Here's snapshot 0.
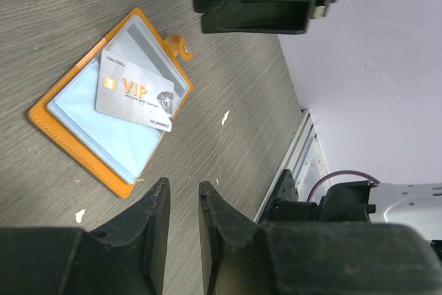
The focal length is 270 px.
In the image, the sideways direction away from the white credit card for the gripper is right.
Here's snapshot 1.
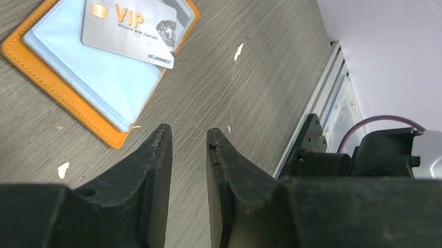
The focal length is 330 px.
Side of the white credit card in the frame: left.
